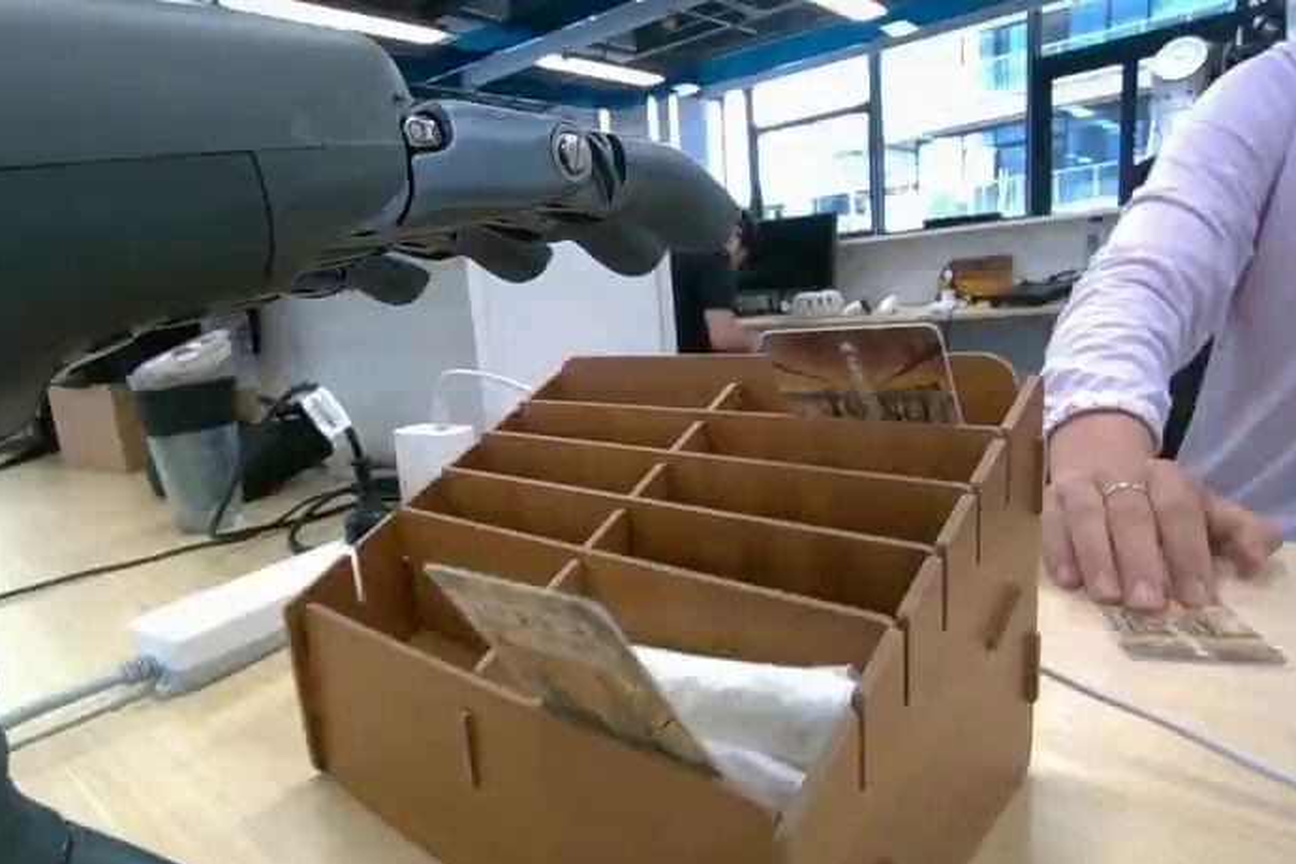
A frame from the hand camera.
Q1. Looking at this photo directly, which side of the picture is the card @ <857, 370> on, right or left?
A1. Right

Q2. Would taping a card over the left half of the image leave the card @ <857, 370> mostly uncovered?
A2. Yes

